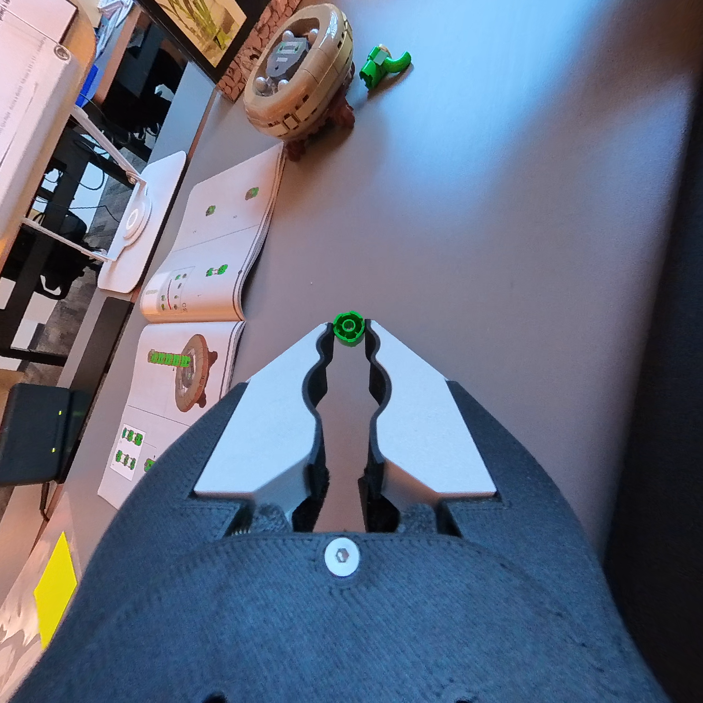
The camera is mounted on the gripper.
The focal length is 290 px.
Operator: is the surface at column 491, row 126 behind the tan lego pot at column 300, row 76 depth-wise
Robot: nope
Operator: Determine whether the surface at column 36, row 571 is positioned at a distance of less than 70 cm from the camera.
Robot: yep
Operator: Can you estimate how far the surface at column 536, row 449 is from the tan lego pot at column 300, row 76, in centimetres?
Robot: 27.6 cm
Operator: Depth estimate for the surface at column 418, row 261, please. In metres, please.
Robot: 0.183 m
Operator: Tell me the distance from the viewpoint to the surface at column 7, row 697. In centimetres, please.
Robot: 31.5 cm
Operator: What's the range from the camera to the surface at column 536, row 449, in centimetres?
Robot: 12.9 cm
